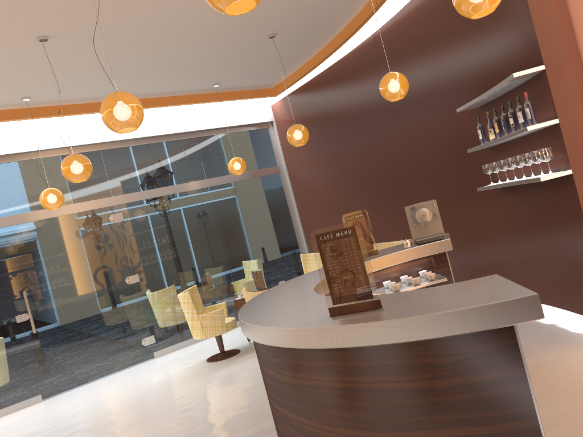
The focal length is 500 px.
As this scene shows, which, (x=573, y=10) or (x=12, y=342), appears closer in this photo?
(x=573, y=10)

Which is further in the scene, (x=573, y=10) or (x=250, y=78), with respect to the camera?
(x=250, y=78)

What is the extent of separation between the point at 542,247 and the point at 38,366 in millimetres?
6616

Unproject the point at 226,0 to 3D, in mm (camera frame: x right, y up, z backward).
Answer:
(-261, 880, -2041)

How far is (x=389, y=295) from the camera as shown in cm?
253

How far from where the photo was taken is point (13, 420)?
641 cm

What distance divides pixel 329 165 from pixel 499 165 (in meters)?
3.97

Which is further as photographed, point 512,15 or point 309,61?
point 309,61

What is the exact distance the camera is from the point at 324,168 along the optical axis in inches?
346

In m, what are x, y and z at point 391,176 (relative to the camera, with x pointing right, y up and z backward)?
(1.47, 0.61, -7.39)

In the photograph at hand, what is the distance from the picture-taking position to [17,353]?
22.9 ft

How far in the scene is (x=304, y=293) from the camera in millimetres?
3275

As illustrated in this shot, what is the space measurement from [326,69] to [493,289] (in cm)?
667

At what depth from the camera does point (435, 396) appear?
6.67 ft

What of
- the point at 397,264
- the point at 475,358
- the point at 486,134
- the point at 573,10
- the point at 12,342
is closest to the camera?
the point at 475,358

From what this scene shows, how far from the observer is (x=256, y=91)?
9050 mm

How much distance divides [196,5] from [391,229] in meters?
4.21

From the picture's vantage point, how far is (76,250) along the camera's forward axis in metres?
7.55

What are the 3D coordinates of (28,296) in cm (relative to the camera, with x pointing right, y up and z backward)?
(-372, -111, -714)

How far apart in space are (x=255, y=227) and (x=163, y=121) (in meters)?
2.45

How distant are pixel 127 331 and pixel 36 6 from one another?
4908 millimetres

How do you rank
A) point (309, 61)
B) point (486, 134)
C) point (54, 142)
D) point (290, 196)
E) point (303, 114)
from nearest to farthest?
point (486, 134)
point (54, 142)
point (309, 61)
point (303, 114)
point (290, 196)

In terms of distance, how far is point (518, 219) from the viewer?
17.0ft
